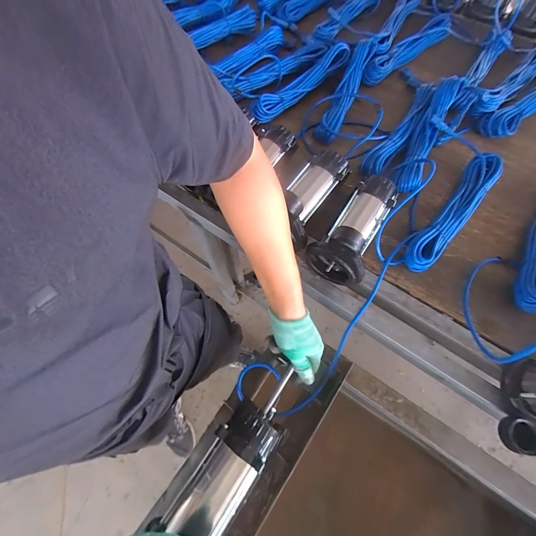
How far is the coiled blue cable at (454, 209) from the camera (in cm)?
65.0
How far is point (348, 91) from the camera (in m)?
0.750
